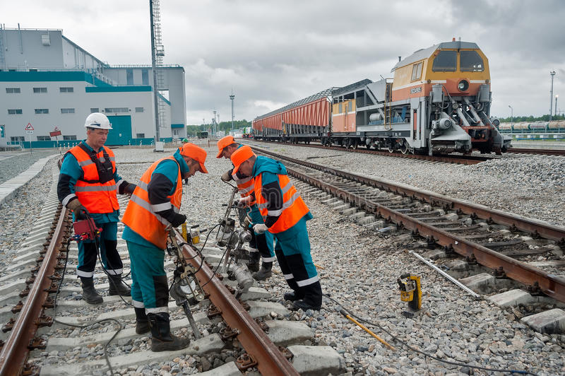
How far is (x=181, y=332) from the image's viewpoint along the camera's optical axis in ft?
12.2

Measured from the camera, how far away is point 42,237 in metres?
7.04

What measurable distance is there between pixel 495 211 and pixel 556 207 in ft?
6.40

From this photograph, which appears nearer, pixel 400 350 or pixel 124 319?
pixel 400 350

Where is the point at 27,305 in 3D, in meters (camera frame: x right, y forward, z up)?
(-2.46, 3.95, -1.14)

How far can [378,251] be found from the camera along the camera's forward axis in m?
5.96

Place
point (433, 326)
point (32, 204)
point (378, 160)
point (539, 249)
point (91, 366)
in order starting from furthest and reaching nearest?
point (378, 160) → point (32, 204) → point (539, 249) → point (433, 326) → point (91, 366)

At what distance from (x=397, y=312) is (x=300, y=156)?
58.2 ft

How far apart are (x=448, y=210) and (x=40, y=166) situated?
21.2 meters

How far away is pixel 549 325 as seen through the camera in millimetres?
3516

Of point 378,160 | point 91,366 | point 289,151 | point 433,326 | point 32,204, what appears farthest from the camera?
point 289,151

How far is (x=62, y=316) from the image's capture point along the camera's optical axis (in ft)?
13.5

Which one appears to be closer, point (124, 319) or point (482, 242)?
point (124, 319)

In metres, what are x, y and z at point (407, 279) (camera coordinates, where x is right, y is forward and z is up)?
(1.21, 3.94, -0.88)

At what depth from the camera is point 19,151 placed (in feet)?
144

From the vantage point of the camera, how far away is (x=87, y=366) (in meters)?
3.16

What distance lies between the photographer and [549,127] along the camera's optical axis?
46406 mm

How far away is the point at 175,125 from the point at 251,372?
79.8m

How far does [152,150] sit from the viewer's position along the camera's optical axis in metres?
36.8

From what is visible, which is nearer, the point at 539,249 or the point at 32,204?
the point at 539,249

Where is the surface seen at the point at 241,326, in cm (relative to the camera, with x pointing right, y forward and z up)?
(-34, 346, -118)

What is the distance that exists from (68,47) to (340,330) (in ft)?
238

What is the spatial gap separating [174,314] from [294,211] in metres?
1.59
